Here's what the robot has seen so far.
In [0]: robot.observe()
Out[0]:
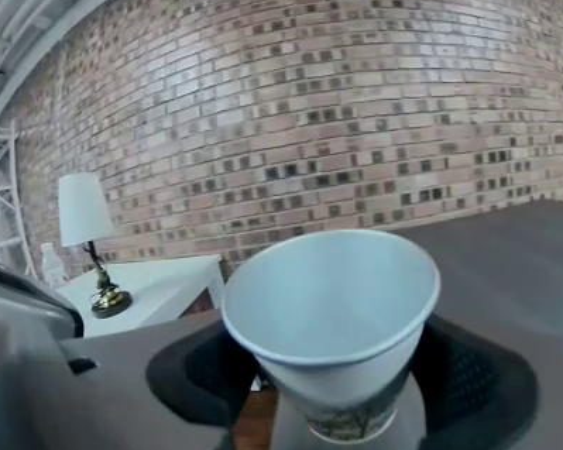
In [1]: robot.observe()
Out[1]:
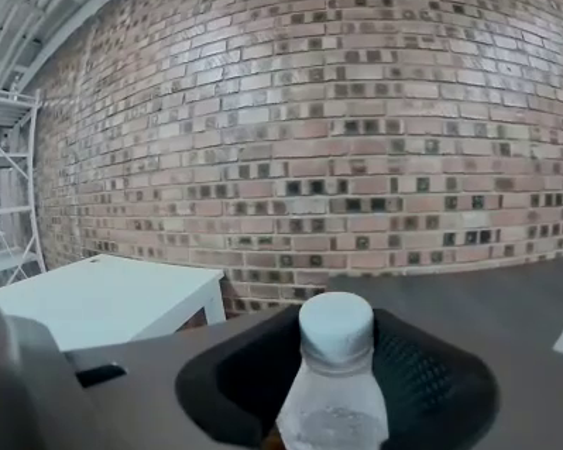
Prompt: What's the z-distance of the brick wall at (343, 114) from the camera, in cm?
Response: 57.7 cm

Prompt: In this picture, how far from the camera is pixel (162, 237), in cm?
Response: 87.8 cm

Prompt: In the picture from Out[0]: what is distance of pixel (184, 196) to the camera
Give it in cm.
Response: 90.7 cm

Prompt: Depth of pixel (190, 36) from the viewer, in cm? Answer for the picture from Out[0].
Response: 74.0 cm

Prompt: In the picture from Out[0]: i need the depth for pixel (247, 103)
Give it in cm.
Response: 76.2 cm

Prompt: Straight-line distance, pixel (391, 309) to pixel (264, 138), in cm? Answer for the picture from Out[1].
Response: 62.3 cm

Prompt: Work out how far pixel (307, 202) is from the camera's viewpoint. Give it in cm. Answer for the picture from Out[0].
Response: 80.7 cm

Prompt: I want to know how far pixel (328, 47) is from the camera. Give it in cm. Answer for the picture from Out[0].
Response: 64.4 cm

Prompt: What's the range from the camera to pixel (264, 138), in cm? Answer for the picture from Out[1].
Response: 66.9 cm

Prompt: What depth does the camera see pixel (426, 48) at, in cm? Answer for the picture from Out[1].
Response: 44.4 cm

